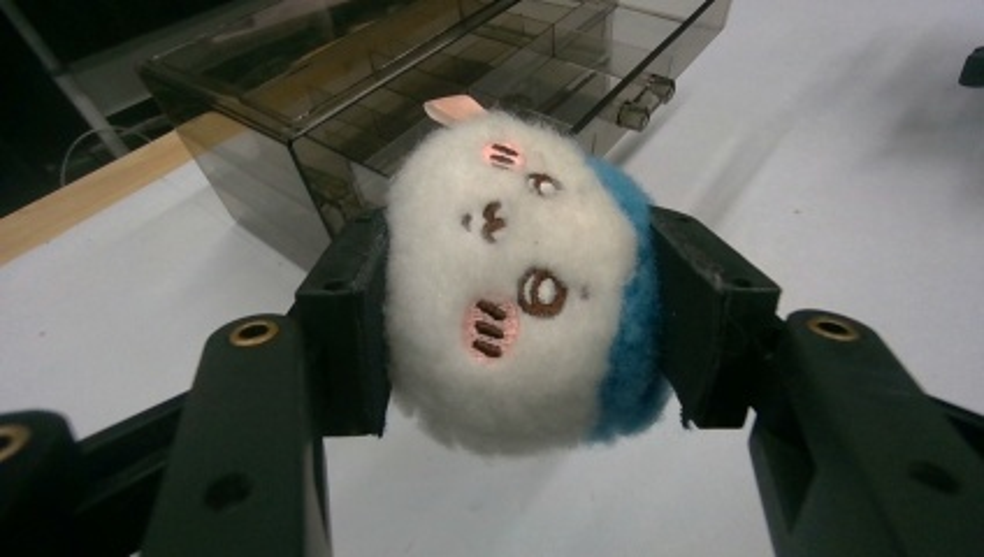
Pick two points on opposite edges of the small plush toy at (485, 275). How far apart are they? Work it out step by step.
True size ≈ 5.0 cm
Edges: (389, 284), (652, 260)
Size in pixels = √((652 − 389)² + (284 − 260)²) = 264 px
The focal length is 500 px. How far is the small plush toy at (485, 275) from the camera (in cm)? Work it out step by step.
Depth = focal length × true size ÷ size in pixels = 500 × 5.0 ÷ 264 = 9.5 cm
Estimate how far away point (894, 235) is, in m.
0.255
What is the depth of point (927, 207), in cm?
26.6
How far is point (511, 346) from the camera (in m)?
0.090
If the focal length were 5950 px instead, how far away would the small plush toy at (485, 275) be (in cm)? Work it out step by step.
Depth = focal length × true size ÷ size in pixels = 5950 × 5.0 ÷ 264 = 112.7 cm
